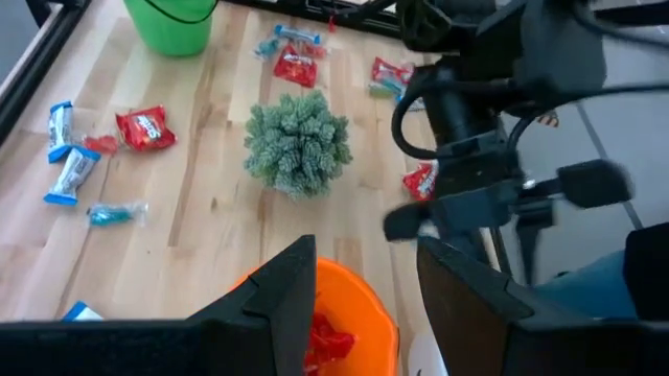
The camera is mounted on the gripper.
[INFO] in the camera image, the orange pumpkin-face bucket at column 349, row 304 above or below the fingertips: Below.
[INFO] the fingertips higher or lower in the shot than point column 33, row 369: Higher.
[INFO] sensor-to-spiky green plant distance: 42.5 cm.
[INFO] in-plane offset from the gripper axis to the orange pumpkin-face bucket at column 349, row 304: Right: 0.2 cm; down: 17.6 cm.
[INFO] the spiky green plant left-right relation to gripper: Left.
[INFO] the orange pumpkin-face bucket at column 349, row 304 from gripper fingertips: 26.3 cm.
